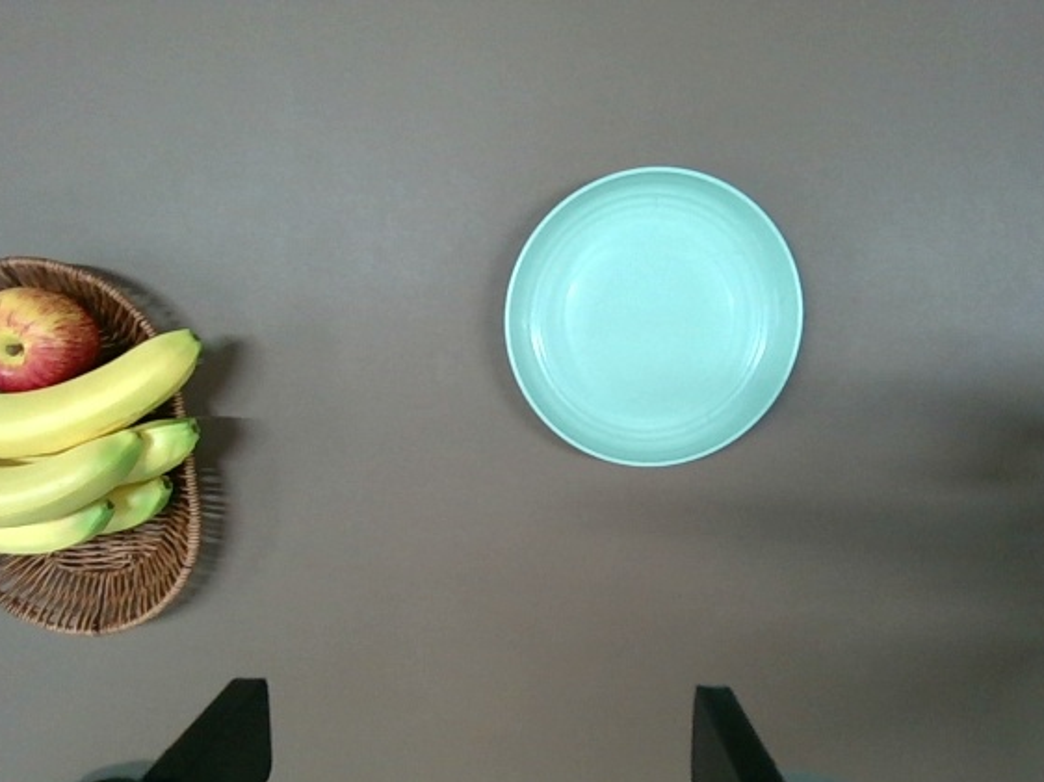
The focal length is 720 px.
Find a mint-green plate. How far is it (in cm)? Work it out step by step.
Location: (656, 296)
Endpoints: (653, 168), (653, 465)
Size in pixels = 465 − 168 = 297 px
Actual size ≈ 19.8 cm
Depth = focal length × actual size ÷ size in pixels = 720 × 19.8 ÷ 297 = 48.0 cm
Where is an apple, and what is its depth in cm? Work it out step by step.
Location: (28, 338)
Endpoints: (23, 286), (38, 387)
Size in pixels = √((38 − 23)² + (387 − 286)²) = 102 px
Actual size ≈ 6.6 cm
Depth = focal length × actual size ÷ size in pixels = 720 × 6.6 ÷ 102 = 46.6 cm
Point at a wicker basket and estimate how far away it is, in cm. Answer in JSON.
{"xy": [110, 584], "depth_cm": 56.2}
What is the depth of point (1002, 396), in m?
0.506
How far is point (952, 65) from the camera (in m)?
0.464
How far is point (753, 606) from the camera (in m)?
0.549
